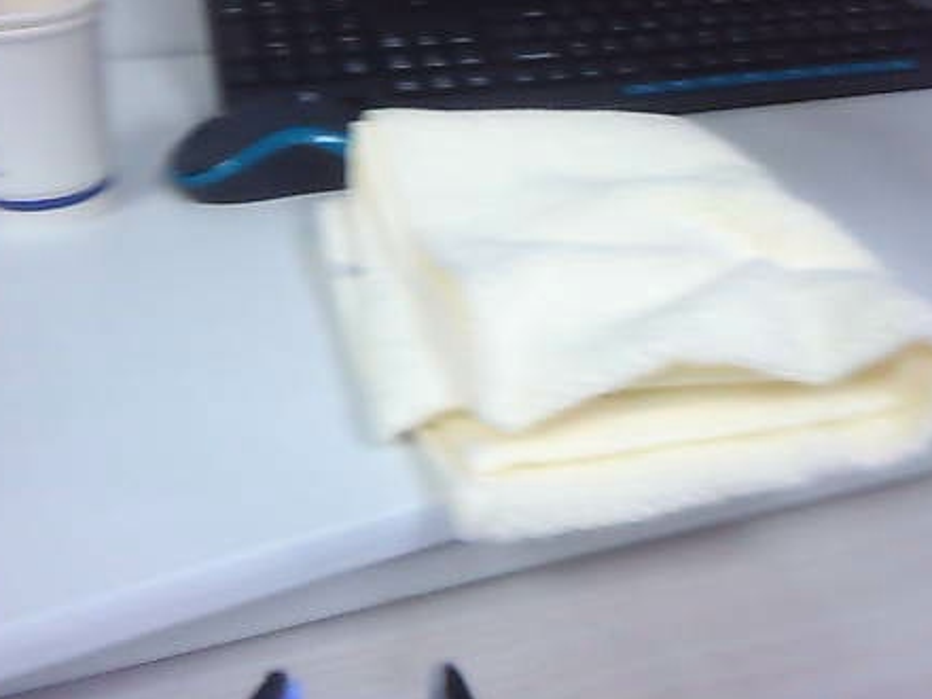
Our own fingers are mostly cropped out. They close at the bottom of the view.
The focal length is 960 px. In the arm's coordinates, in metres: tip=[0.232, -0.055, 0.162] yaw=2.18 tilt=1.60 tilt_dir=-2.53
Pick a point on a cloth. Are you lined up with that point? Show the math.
Cloth: pixel (617, 312)
Spot straight below the gripper: below the picture
Offset right in the picture ≈ 0.057 m
Offset up in the picture ≈ 0.202 m
Picture right, in the arm's axes = (cos(yaw), sin(yaw)) = (cos(2.18), sin(2.18)) = (-0.572, 0.820)
Picture up, in the arm's axes = (-sin(yaw), cos(yaw)) = (-0.820, -0.572)
Move = offset right × picture right + offset up × picture up = 0.057 × (-0.572, 0.820) + 0.202 × (-0.820, -0.572) = (-0.198, -0.069) m
Target = tip + move = (0.232, -0.055) + (-0.198, -0.069) = (0.034, -0.124) m
Length of the move = √((-0.198)² + (-0.069)²) = 0.210 m
Lined up (within 0.02 m)? 0.210 ≥ 0.02, so no
